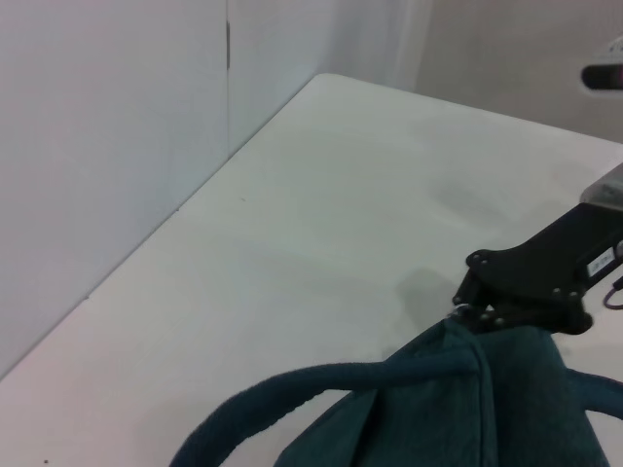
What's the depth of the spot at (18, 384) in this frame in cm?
41.1
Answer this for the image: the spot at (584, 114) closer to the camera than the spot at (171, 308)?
No
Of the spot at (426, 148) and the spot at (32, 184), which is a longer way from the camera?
spot at (426, 148)
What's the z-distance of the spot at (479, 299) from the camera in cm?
40.2
